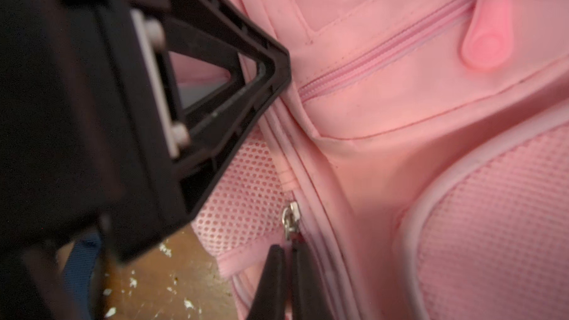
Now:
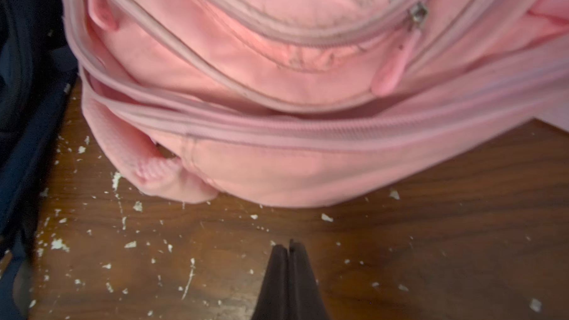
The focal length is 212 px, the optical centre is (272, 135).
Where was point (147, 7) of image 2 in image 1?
moved
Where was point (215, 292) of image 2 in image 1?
out of view
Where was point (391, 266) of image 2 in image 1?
out of view
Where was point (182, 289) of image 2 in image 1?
out of view
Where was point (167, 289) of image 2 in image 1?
out of view
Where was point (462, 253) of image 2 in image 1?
out of view
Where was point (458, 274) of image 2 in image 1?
out of view
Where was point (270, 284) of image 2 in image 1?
on the gripper
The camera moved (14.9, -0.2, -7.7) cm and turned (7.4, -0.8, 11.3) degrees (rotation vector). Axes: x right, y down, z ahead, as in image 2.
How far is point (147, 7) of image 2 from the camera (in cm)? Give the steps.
Match in image 1: it moved, so can't triangulate
Depth ≈ 12.6 cm
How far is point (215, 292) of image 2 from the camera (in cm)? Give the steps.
Match in image 1: out of view, so can't triangulate
Depth ≈ 15.7 cm
